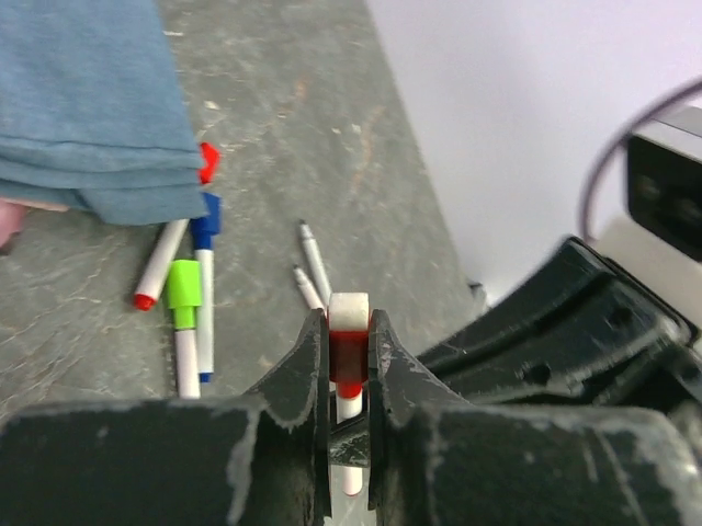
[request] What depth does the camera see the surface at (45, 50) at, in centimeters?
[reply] Looks like 15.6 centimeters.
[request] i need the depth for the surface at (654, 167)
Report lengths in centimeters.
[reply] Its depth is about 14.5 centimeters.
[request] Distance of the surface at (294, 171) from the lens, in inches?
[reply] Somewhere near 13.5 inches.
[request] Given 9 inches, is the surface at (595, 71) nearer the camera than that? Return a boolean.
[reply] false
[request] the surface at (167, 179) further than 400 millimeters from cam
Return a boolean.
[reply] false
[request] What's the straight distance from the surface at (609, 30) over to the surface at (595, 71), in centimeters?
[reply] Just about 4.8 centimeters.
